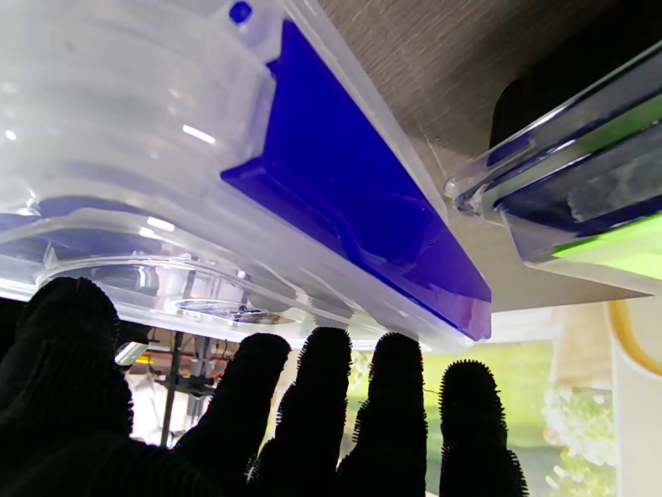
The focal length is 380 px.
Prompt: Check the photo: how much farther is the surface at (545,360) than the surface at (521,74) (cm)?
Response: 27.4 cm

Prompt: Check the photo: how much farther is the surface at (554,308) than the surface at (366,19) (cm)?
Response: 30.6 cm

Prompt: Check the photo: how much farther is the surface at (568,303) than the surface at (327,24) (cm)?
Response: 29.0 cm

Prompt: What depth does the camera see the surface at (472,208) at (cm)?
Response: 11.3 cm

Prompt: Based on this photo, what's the distance between the surface at (521,74) and the surface at (472,208) (cm)?
Response: 4.5 cm

Prompt: Estimate the real-world distance between the surface at (327,24) and the surface at (554,308). Give it in cm.
Response: 40.0 cm

